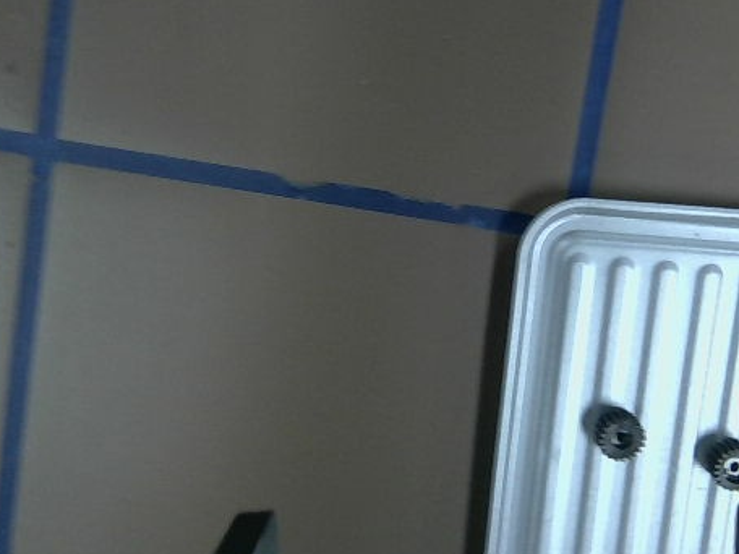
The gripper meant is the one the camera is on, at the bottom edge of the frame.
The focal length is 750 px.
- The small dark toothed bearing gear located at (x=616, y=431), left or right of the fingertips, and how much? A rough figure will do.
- Right 0.06 meters
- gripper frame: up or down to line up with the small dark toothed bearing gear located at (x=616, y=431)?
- Down
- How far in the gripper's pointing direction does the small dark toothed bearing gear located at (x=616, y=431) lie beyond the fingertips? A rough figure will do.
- 0.18 meters
